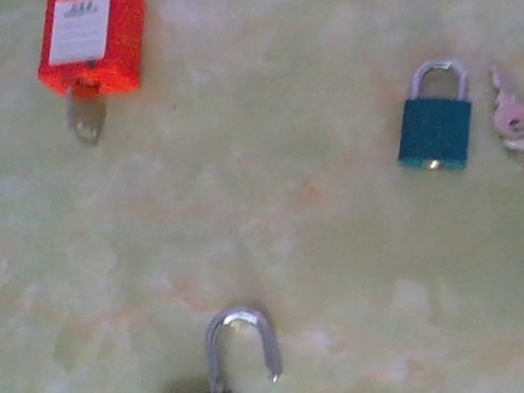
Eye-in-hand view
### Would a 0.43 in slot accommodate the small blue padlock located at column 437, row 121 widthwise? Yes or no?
no

